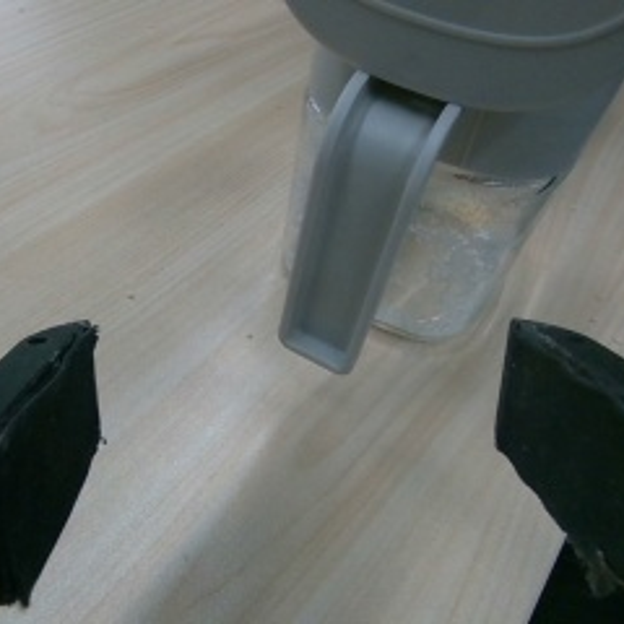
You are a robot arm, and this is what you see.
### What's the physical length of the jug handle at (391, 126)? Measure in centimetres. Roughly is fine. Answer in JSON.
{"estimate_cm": 7}

